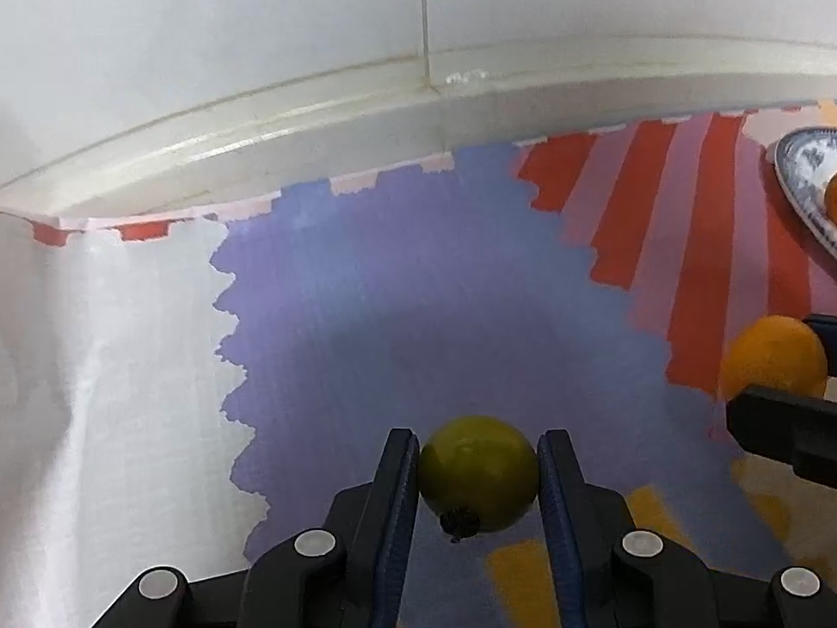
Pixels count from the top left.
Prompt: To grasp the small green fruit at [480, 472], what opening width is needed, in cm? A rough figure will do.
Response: Approx. 3 centimeters.

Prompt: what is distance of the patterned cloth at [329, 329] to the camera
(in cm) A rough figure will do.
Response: Approx. 20 centimeters.

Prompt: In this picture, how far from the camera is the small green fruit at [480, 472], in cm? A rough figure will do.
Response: Approx. 11 centimeters.

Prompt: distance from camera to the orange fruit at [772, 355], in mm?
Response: Approx. 124 millimeters.

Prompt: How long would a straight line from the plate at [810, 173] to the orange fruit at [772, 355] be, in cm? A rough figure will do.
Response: Approx. 22 centimeters.

